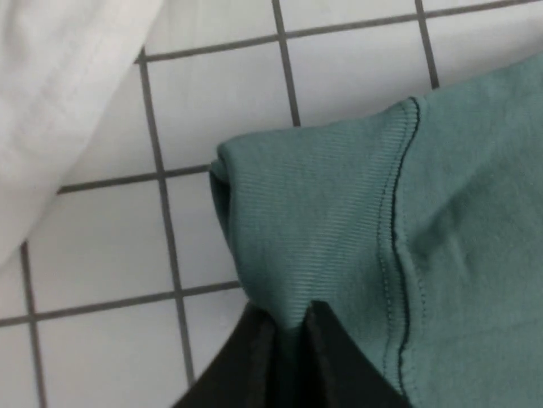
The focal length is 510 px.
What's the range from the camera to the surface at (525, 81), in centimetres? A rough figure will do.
16 centimetres
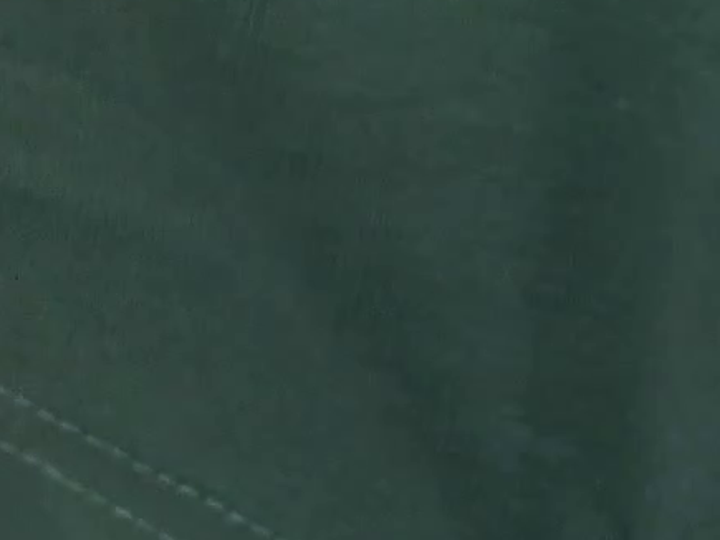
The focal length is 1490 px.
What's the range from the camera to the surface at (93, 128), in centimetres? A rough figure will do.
16 centimetres
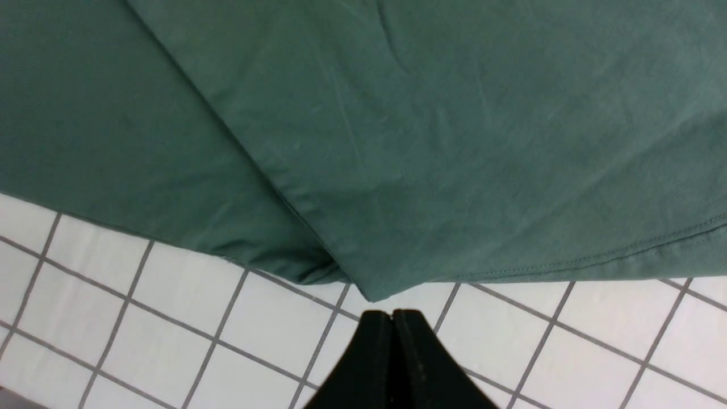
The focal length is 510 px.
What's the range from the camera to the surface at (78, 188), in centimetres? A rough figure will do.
25 centimetres
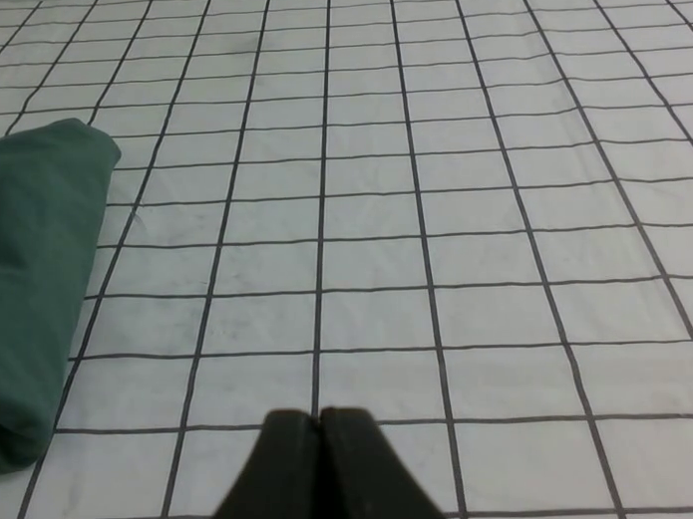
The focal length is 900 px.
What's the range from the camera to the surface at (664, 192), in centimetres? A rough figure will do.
44 centimetres
